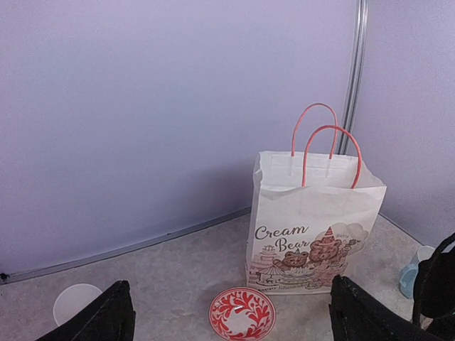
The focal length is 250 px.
How far am I from the red-patterned bowl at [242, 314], measured at the fingertips?
A. 143 mm B. 652 mm C. 237 mm D. 393 mm
D
In the direction the gripper is pointing, how far off is the white paper bag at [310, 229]?
A. 109 mm B. 51 mm C. 235 mm
C
State whether the white paper bag appears left or right of the gripper.
A. left B. right
B
